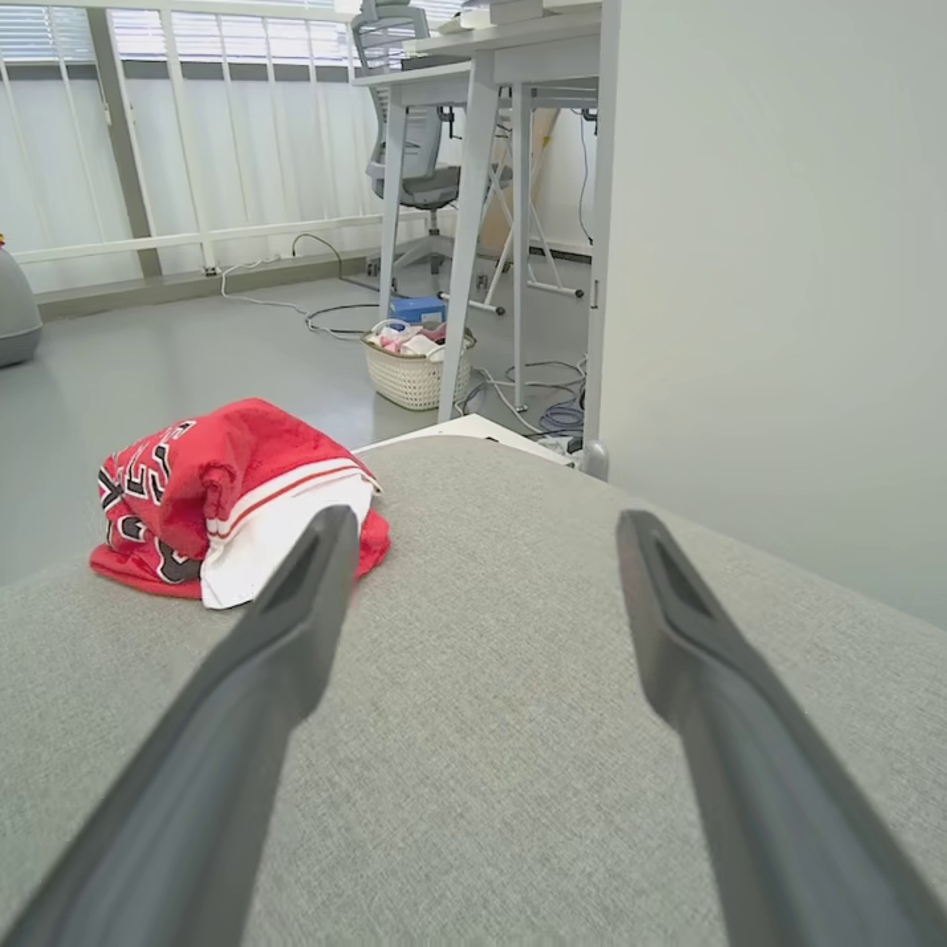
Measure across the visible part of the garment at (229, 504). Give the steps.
Real span ≈ 18.0 cm
Edge pixels: (106, 533), (369, 473)
Apparent span = √((369 - 106)² + (533 - 473)²) = 270 px
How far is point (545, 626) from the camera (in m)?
0.368
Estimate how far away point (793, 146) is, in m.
0.541
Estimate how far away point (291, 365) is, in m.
1.942
